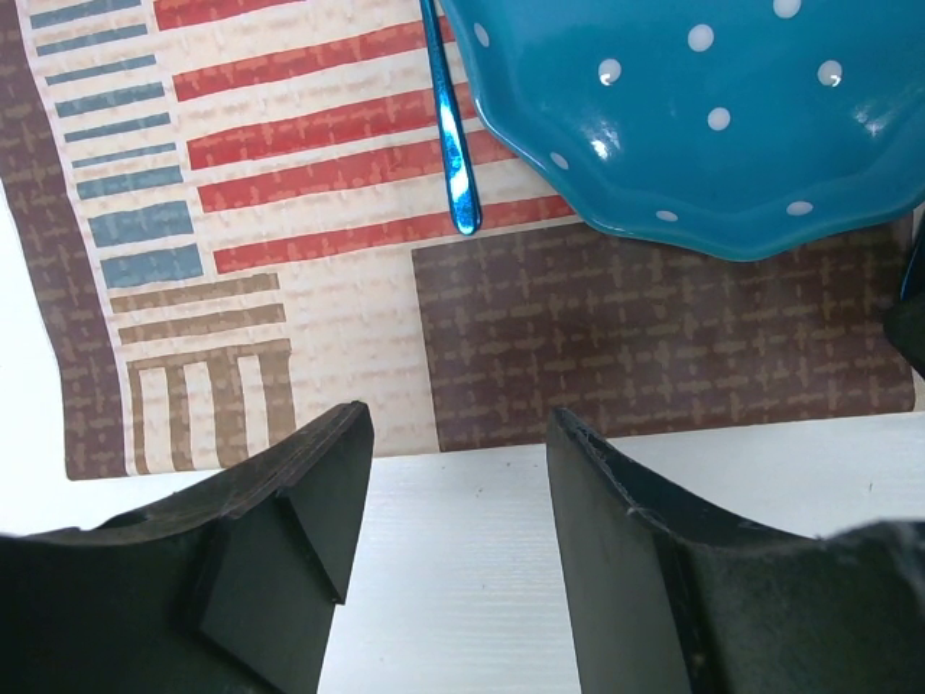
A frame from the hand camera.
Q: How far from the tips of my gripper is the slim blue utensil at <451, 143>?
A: 0.113 m
